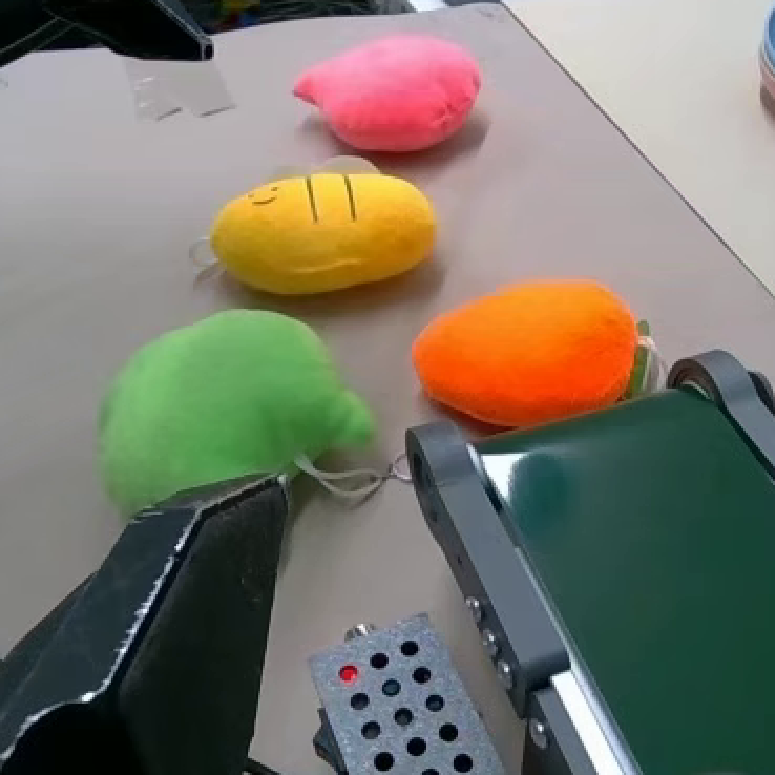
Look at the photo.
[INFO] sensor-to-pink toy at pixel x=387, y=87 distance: 0.455 meters
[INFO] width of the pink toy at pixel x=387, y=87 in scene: 0.097 meters
